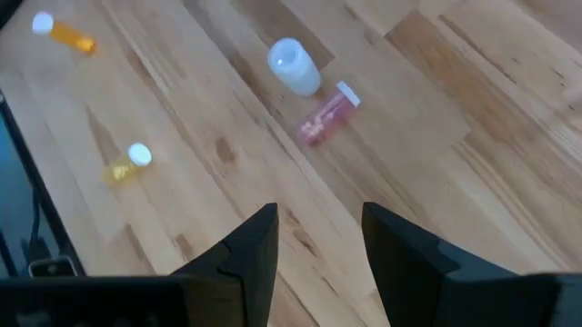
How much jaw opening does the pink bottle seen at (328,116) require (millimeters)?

Approx. 27 millimeters

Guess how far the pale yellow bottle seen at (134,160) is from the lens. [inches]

Approx. 13.7 inches

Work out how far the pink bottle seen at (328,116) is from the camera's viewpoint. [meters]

Approx. 0.294 meters

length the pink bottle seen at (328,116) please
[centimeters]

Approx. 7.0 centimeters

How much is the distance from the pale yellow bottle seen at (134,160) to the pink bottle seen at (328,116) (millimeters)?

Approx. 235 millimeters

